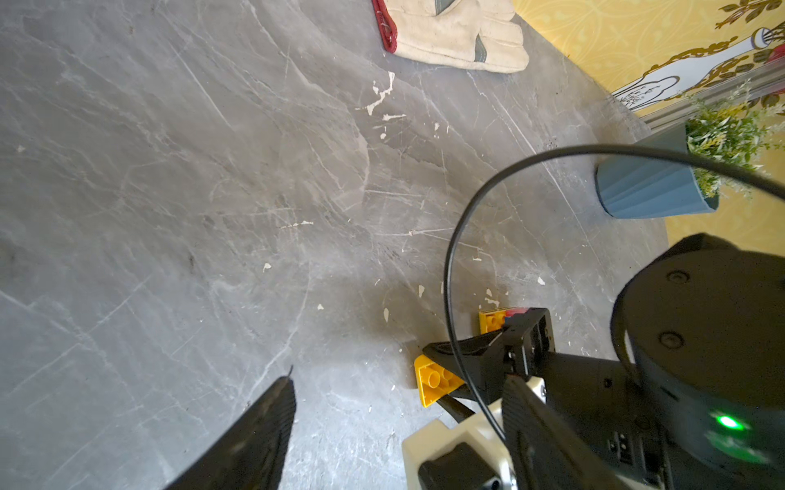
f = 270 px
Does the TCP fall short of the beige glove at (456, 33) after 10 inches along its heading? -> Yes
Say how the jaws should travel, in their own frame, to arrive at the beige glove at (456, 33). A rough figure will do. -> Right by 8 centimeters, up by 14 centimeters, forward by 34 centimeters
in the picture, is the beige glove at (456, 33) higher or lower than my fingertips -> Higher
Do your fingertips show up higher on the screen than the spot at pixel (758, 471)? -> Yes
